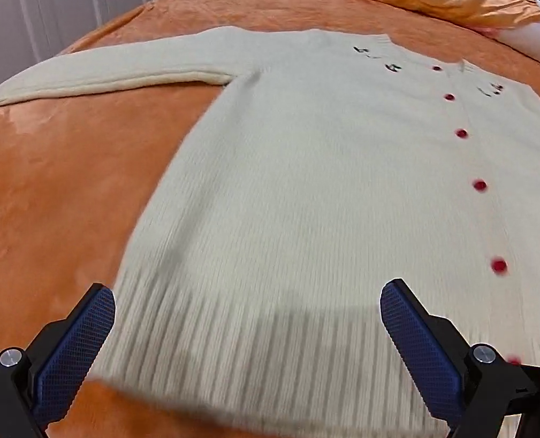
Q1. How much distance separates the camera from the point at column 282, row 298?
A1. approx. 177 mm

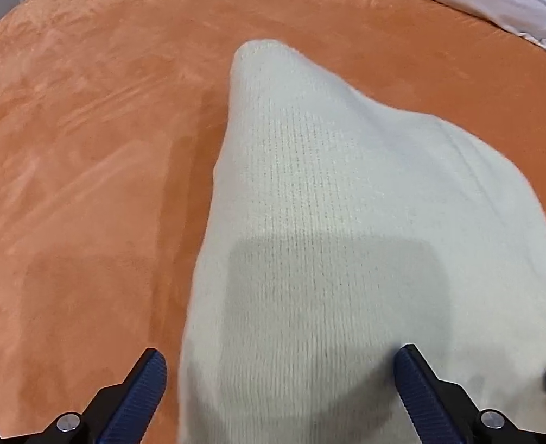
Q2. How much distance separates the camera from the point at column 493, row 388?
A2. approx. 129 mm

